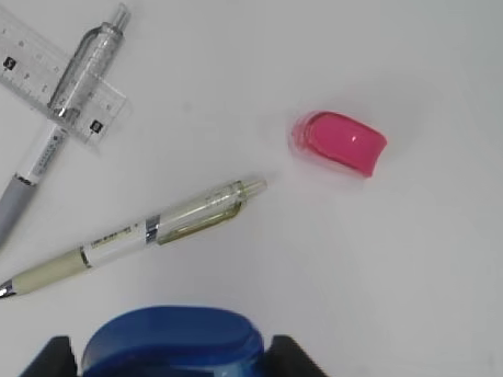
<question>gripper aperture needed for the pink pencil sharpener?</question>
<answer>2 cm</answer>
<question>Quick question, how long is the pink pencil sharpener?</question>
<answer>4 cm</answer>
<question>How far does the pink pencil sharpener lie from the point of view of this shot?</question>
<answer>23 cm</answer>
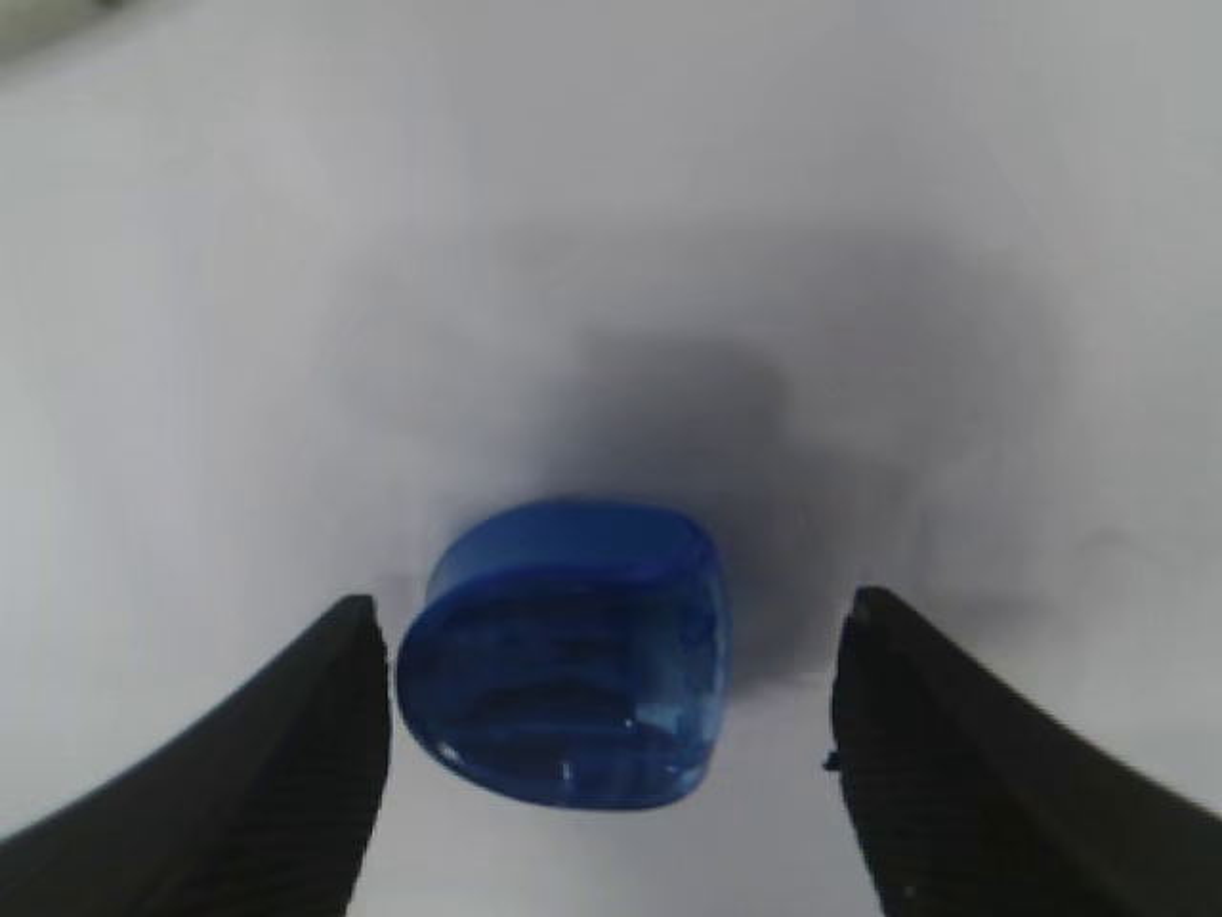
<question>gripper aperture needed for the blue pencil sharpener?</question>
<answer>4 cm</answer>
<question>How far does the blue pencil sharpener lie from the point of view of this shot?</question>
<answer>12 cm</answer>
